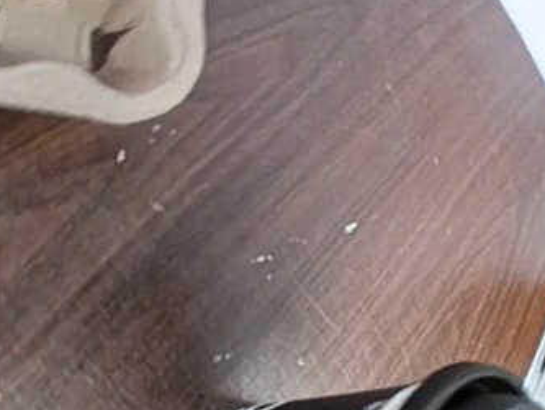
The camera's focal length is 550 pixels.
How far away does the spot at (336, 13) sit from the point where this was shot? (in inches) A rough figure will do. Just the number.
13
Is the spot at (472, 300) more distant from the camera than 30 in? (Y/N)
N.
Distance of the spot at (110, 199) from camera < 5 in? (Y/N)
N.
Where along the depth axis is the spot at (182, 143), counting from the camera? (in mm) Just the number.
234
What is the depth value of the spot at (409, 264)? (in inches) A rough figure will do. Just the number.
12
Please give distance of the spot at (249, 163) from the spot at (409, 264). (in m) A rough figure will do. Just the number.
0.11
